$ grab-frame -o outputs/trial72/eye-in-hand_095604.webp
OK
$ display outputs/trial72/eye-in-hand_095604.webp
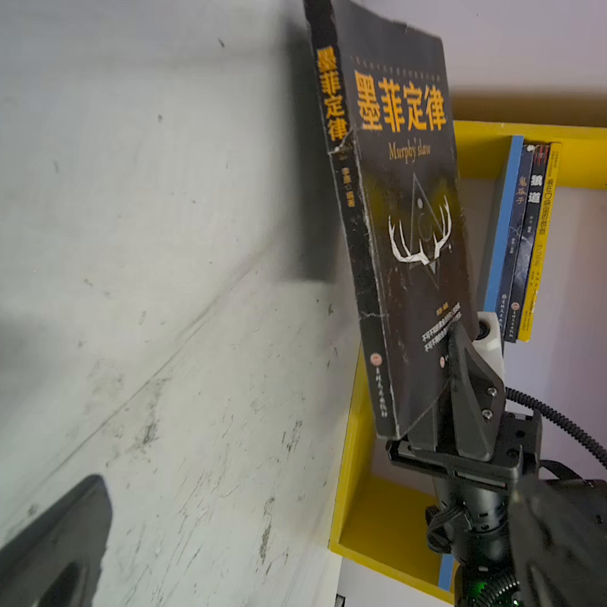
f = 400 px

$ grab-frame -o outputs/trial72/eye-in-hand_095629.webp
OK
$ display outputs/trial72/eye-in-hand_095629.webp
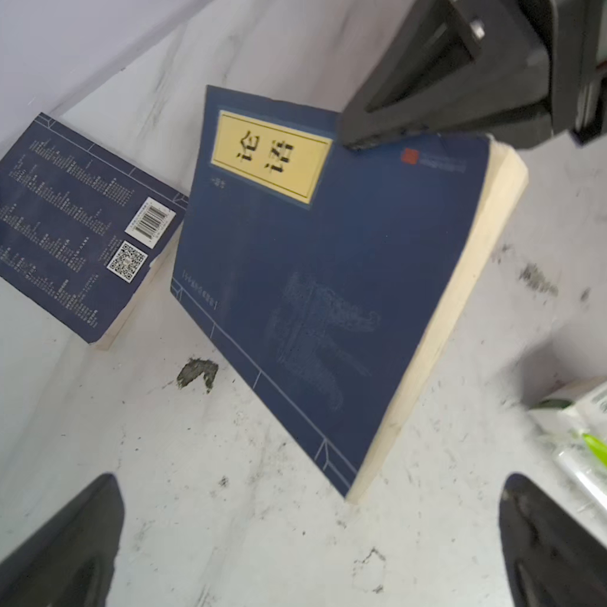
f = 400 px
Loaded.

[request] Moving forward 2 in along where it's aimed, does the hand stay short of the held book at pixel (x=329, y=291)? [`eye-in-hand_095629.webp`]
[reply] yes
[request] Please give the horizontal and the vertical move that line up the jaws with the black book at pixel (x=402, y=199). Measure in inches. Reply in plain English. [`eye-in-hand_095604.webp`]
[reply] The gripper is lined up with the black book at pixel (x=402, y=199) once it moves 2 in to the right and 1 in up.
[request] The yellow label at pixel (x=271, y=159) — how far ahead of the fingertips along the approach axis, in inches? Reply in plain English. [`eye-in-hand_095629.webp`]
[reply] The forward offset of the yellow label at pixel (x=271, y=159) from the gripper's fingertips along the gripper's axis is 6 in.
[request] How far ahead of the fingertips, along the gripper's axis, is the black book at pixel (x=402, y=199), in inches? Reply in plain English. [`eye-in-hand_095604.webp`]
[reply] The fingertips would draw level with the black book at pixel (x=402, y=199) after a forward move of 6 in.
